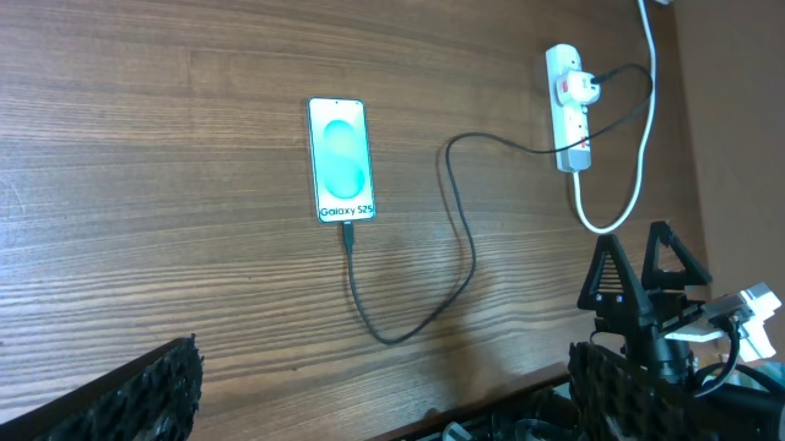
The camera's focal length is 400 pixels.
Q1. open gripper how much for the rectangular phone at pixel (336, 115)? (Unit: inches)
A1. about 2.8in

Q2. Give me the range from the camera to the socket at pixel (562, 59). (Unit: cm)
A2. about 63.6cm

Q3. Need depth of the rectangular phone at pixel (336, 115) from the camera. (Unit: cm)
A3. about 46.7cm

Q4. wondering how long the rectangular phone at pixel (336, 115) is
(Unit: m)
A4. about 0.143m

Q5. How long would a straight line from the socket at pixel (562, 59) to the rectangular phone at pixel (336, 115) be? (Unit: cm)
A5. about 40.3cm

